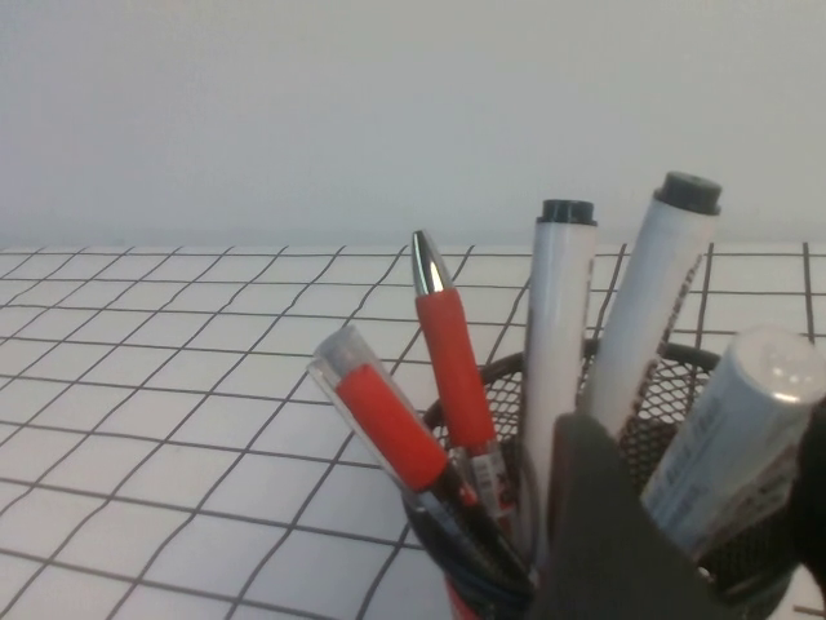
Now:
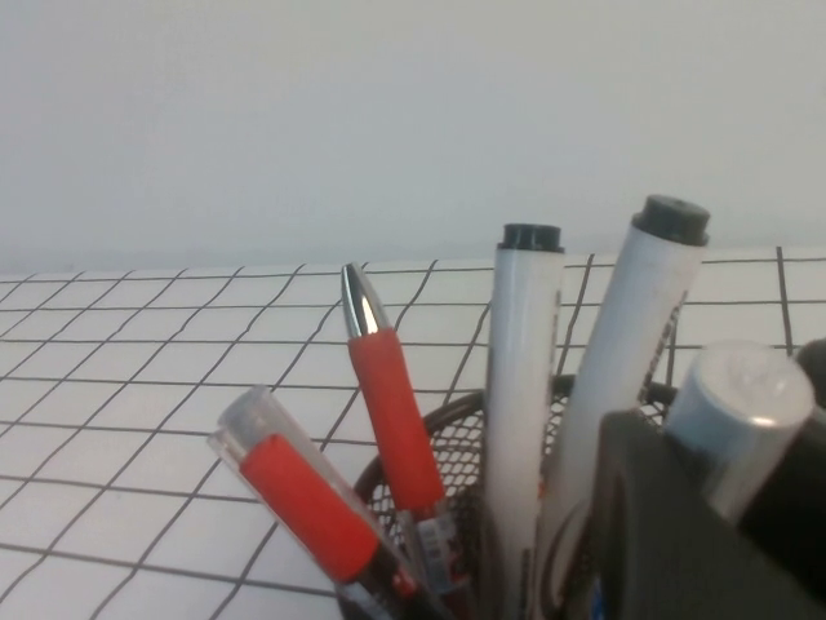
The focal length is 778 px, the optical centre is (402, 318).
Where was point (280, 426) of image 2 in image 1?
[366, 361]
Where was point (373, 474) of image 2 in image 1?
[433, 416]
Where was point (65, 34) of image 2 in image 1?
[129, 18]
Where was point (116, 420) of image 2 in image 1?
[171, 382]
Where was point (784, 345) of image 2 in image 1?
[806, 333]
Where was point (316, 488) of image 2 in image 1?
[398, 411]
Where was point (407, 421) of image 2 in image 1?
[466, 369]
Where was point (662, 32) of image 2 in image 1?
[701, 33]
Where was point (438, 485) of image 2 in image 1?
[490, 426]
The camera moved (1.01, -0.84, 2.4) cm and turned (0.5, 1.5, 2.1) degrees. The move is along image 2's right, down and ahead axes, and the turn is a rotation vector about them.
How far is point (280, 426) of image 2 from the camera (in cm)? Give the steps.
In image 1: (366, 361)
Lens distortion: small
Corrected for the turn = (366, 361) rotated by (-0.5, -1.5, -2.1) degrees = (347, 370)
Parallax in x = 347 − 280 = 67 px
Pixels from centre = 347 − 402 = -55 px
Depth = (focal length × move right − pixels from centre × move ahead) / parallax = (778 × 1.01 − (-55) × 2.4) / 67 = (785.78 − (-132)) / 67 = 917.78 / 67 = 13.7 cm
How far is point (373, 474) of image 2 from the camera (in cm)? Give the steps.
In image 1: (433, 416)
Lens distortion: small
Corrected for the turn = (433, 416) rotated by (-0.5, -1.5, -2.1) degrees = (416, 422)
Parallax in y = 422 − 474 = -52 px
Pixels from centre = 422 − 318 = 104 px
Depth = (focal length × move down − pixels from centre × move ahead) / parallax = (778 × (-0.84) − 104 × 2.4) / (-52) = (-653.52 − 249.6) / (-52) = -903.12 / (-52) = 17.4 cm
